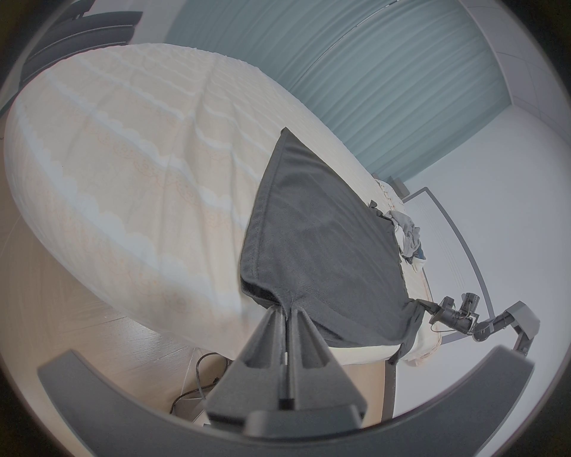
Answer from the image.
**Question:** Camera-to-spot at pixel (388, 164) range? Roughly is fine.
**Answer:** Roughly 1.6 m from the viewpoint.

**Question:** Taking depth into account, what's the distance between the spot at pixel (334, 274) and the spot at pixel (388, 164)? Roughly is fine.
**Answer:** approx 2.0 m

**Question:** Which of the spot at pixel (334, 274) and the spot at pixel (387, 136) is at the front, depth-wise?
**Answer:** Closer: the spot at pixel (334, 274)

